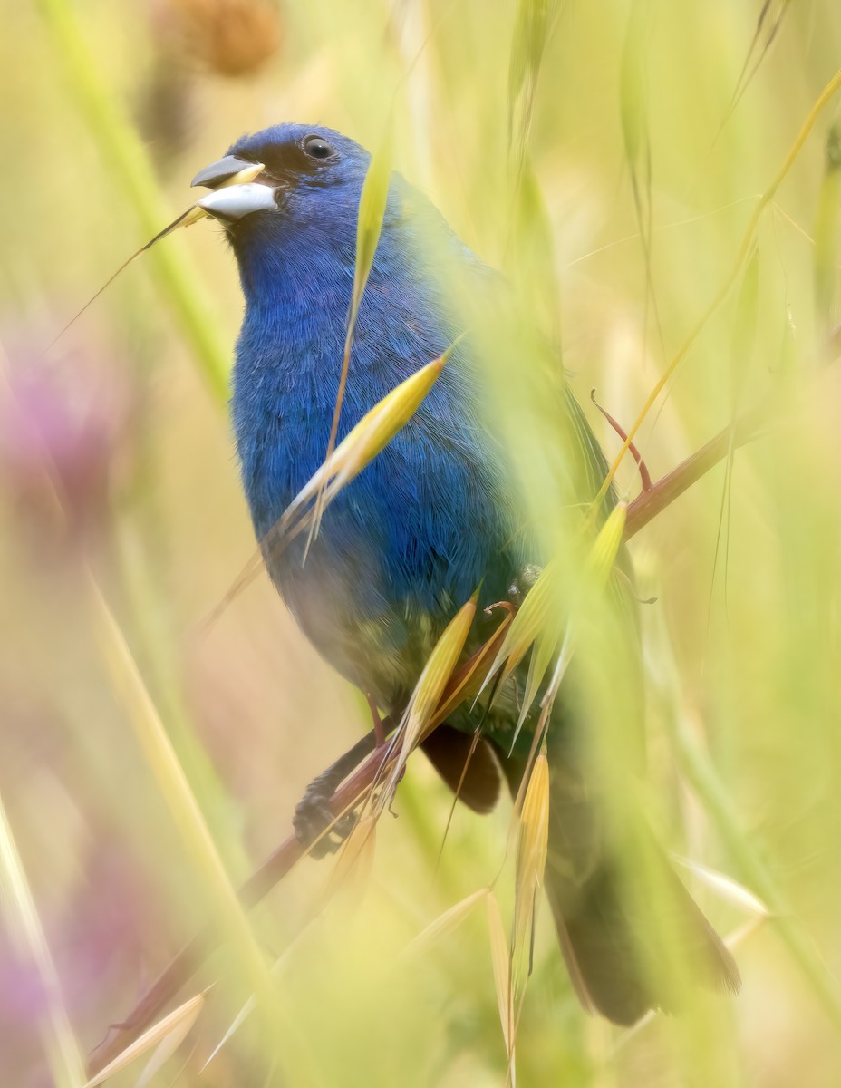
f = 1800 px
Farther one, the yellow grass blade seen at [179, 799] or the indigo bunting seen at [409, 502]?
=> Farther: the indigo bunting
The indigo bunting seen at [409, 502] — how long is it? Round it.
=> Approximately 15 cm.
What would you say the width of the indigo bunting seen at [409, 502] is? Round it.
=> Around 5 cm, I'd say.
